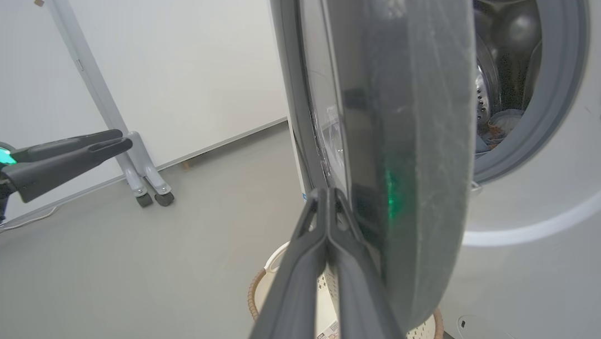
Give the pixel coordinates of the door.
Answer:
(416, 138)

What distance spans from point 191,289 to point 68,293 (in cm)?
33.9

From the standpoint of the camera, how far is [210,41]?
100.1 cm

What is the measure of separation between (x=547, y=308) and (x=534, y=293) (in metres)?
0.021

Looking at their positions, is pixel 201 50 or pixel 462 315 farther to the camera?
pixel 201 50

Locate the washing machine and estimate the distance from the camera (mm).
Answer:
[572,221], 224 mm

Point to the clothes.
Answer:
[496,124]

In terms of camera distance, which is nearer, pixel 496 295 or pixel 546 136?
pixel 546 136

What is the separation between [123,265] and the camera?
0.743 metres

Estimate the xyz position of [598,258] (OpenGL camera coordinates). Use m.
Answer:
(0.263, -0.077, -0.215)

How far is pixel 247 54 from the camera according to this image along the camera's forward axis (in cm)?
107.0

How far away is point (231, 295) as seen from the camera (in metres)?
0.575

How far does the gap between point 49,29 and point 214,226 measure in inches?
29.07

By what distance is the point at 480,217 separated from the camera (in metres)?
0.311

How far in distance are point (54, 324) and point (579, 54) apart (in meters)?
0.958

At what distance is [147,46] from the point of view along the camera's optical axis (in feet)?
3.015

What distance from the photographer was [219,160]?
1.265m

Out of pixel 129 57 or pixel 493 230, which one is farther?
pixel 129 57

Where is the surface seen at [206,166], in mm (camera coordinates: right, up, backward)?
(-409, 11, -1238)

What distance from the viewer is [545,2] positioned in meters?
0.202
